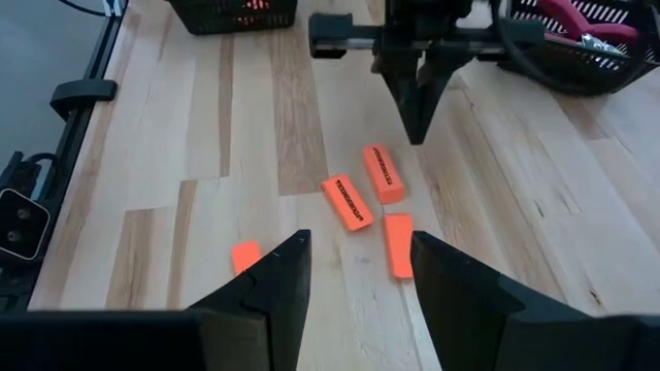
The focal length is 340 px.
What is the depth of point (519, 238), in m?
0.280
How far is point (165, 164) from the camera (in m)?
0.309
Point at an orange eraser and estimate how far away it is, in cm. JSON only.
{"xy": [344, 197], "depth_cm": 28.4}
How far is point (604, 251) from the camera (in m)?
0.276
